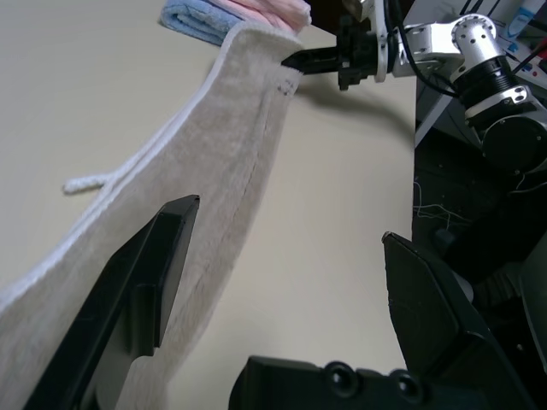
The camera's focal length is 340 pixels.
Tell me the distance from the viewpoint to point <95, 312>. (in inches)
2.7
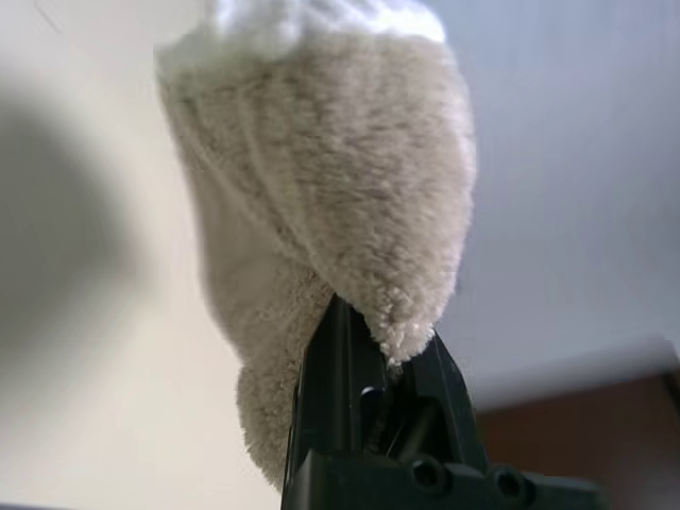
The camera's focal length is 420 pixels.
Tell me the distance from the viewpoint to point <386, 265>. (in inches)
3.8
